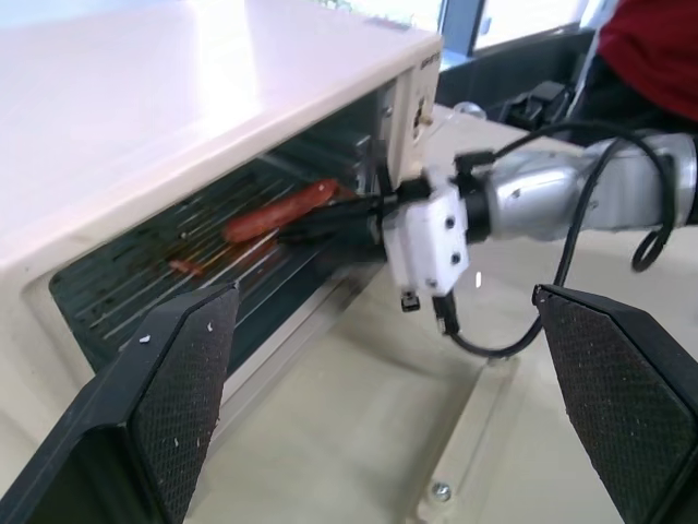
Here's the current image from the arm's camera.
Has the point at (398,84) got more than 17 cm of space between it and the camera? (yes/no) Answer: yes
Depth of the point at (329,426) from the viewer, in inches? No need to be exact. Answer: ~11 in
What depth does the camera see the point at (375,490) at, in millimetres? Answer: ~250 mm
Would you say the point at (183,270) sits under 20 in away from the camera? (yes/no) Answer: yes
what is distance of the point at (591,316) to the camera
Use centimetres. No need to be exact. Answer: ~8 cm
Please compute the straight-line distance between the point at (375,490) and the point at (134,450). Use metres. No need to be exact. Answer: ~0.22 m
